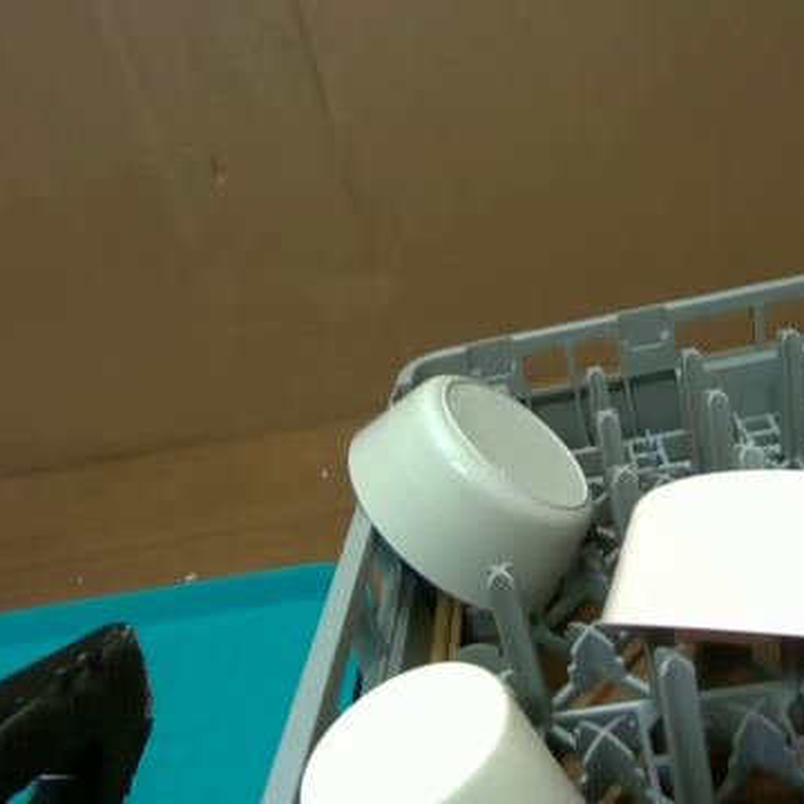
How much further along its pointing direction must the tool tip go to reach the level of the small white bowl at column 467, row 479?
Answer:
approx. 17.7 cm
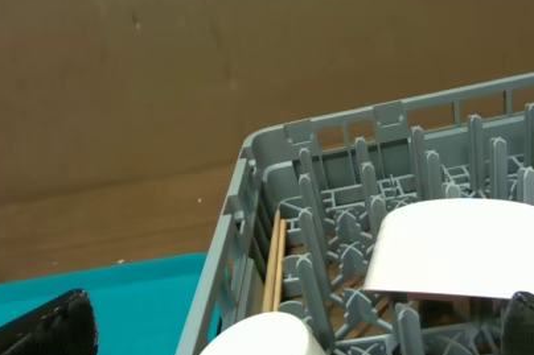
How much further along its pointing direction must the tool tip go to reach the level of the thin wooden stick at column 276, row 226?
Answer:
approx. 28.0 cm
